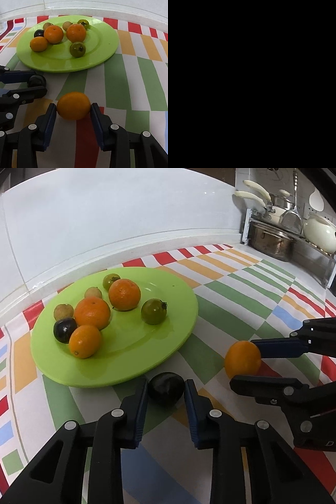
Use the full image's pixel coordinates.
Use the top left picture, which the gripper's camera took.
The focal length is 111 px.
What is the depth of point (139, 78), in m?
0.16
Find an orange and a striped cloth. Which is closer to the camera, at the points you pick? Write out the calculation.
Orange: at (73, 106), depth ~ 11.0 cm
Striped cloth: at (134, 68), depth ~ 17.7 cm
Compare the depths: 11.0 < 17.7
Closer to the camera: orange
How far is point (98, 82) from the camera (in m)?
0.16
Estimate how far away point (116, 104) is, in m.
0.14
